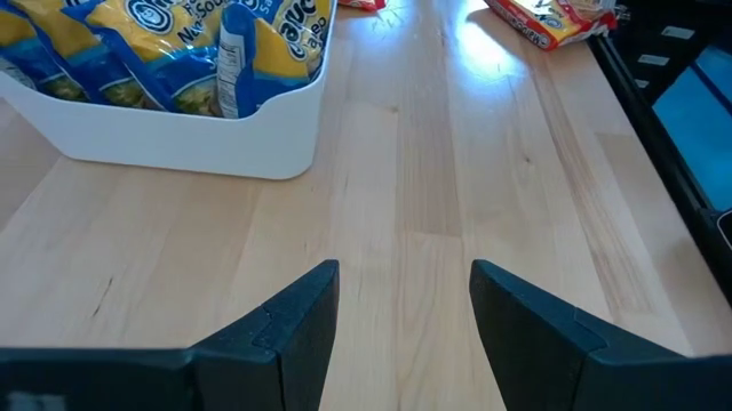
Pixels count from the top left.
> From where this photo was taken, how far away is the spot at pixel (29, 246), in cm? Digits only.
21.5
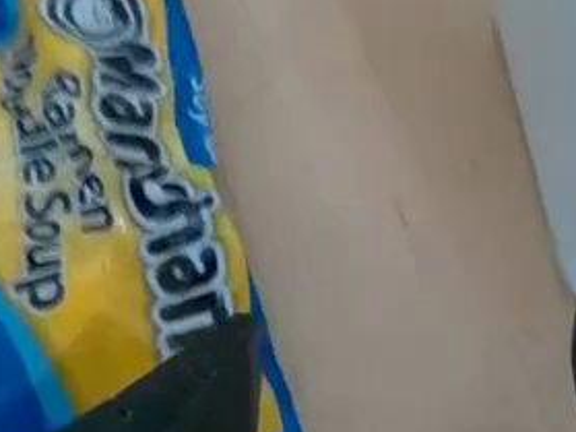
> From where this photo was taken, how far away is the spot at pixel (574, 251), in cm? Digits only.
14.4
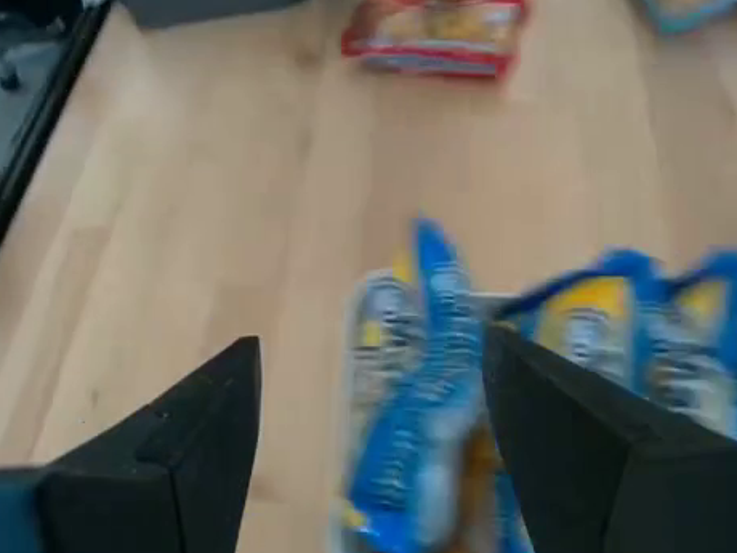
> From where this photo was taken, how far away is the spot at pixel (548, 44), in cm? Digits only.
42.6
